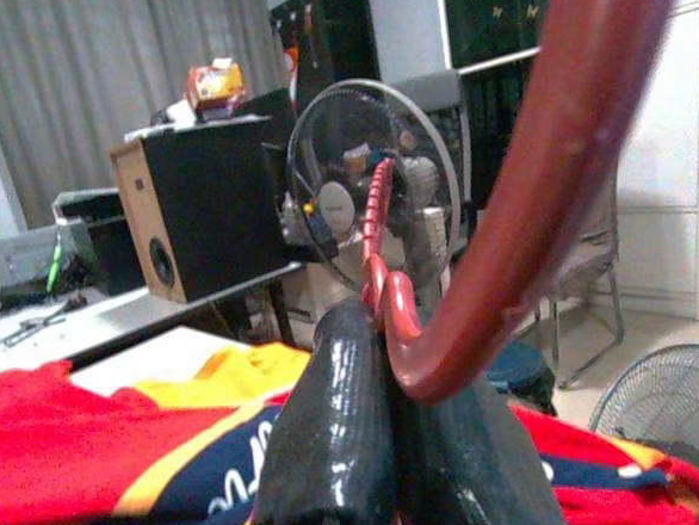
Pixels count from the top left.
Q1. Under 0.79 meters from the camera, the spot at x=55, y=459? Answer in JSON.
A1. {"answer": true}

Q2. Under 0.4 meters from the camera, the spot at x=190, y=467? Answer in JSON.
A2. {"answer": true}

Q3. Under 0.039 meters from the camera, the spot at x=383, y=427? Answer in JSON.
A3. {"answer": false}

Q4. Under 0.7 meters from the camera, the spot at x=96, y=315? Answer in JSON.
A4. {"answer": false}

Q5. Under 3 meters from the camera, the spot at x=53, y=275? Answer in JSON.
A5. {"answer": true}

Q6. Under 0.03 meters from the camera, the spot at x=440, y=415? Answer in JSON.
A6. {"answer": false}

